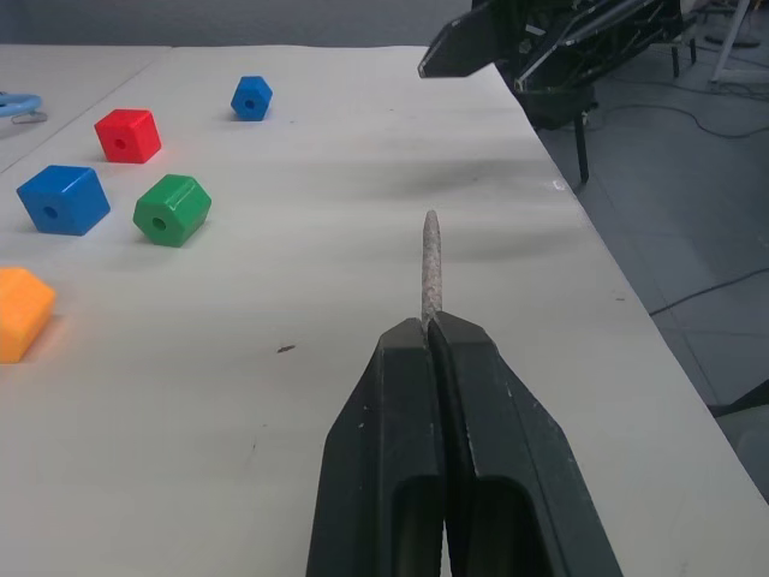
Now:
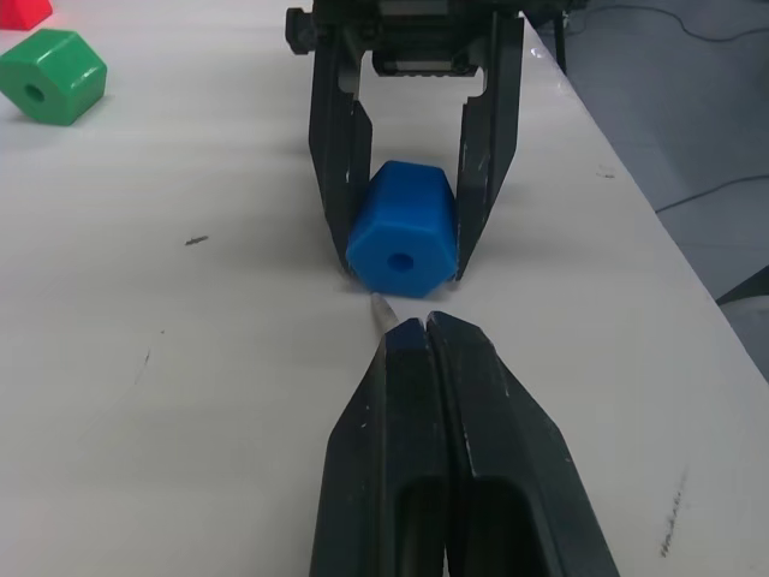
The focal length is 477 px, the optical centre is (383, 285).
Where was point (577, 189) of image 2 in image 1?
[593, 310]
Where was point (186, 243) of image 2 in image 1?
[278, 350]
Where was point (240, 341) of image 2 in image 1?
[326, 435]
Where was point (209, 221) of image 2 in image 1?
[295, 332]
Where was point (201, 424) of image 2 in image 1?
[299, 502]
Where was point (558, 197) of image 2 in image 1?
[577, 317]
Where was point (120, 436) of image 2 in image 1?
[238, 509]
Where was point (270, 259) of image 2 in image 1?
[346, 366]
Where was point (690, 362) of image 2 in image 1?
[690, 465]
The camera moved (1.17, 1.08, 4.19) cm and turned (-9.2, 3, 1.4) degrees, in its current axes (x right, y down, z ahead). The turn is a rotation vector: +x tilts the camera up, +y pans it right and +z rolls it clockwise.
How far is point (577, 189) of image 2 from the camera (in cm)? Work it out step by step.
In image 1: (593, 310)
Lens distortion: small
Corrected for the turn = (593, 310) rotated by (9.2, -3, -1.4) degrees = (564, 229)
Parallax in y = 229 - 189 = 40 px
Pixels from centre = 229 - 285 = -56 px
Depth = (focal length · move down - pixels from centre · move ahead) / parallax = (477 · 1.08 - (-56) · 4.19) / 40 = (515.16 - (-234.64)) / 40 = 749.8 / 40 = 18.7 cm
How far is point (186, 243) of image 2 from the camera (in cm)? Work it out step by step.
In image 1: (278, 350)
Lens distortion: small
Corrected for the turn = (278, 350) rotated by (9.2, -3, -1.4) degrees = (253, 276)
Parallax in x = 253 - 186 = 67 px
Pixels from centre = 253 - 383 = -130 px
Depth = (focal length · move right - pixels from centre · move ahead) / parallax = (477 · 1.17 - (-130) · 4.19) / 67 = (558.09 - (-544.7)) / 67 = 1102.79 / 67 = 16.5 cm
